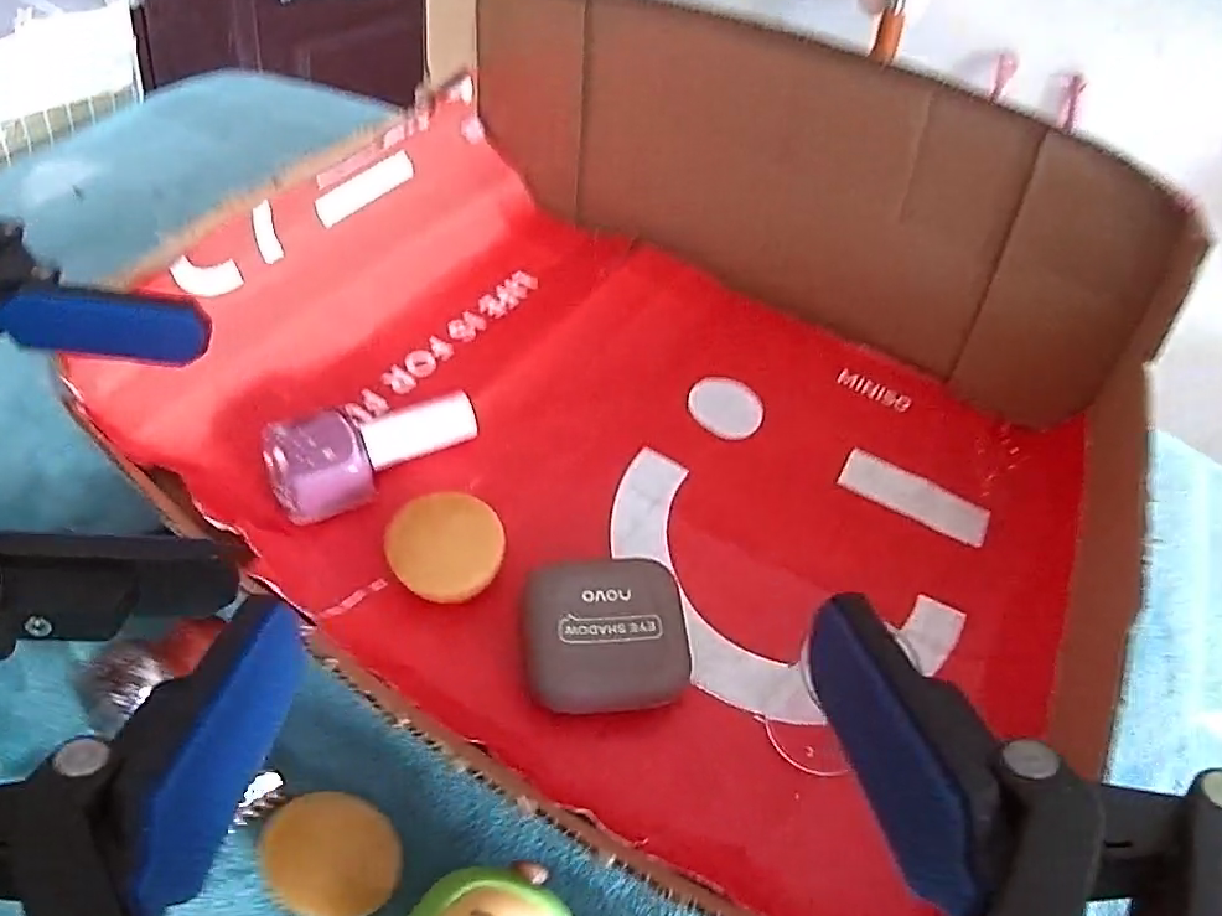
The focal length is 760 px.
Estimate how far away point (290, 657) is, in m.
0.11
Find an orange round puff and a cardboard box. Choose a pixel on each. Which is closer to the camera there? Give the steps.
Orange round puff: at (443, 548), depth ≈ 23.1 cm
Cardboard box: at (812, 124), depth ≈ 29.4 cm
Depths: 23.1 < 29.4
Closer: orange round puff
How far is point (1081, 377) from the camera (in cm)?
27.3
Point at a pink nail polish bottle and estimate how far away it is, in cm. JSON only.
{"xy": [353, 459], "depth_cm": 25.3}
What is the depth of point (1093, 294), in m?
0.25
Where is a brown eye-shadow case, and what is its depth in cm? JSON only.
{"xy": [607, 635], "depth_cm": 21.2}
